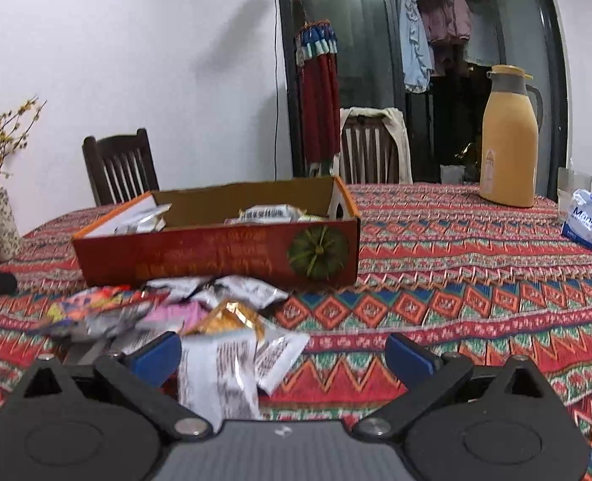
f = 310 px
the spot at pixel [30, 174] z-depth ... 0.622 meters.
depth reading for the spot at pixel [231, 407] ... 0.158 meters.
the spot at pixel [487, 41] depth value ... 2.048 meters.
